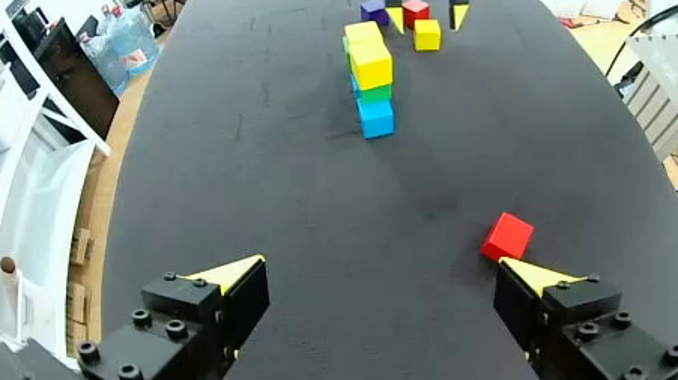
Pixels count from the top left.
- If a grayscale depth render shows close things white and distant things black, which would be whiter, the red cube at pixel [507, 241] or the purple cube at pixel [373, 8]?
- the red cube
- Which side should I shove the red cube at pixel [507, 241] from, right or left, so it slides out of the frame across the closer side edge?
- left
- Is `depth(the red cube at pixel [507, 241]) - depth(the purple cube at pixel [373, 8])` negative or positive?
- negative
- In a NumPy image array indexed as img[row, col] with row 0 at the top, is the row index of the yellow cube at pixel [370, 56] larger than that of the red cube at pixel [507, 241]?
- no
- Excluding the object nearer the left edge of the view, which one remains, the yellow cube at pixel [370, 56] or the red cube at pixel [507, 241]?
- the red cube
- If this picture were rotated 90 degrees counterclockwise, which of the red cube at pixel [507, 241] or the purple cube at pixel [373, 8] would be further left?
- the purple cube
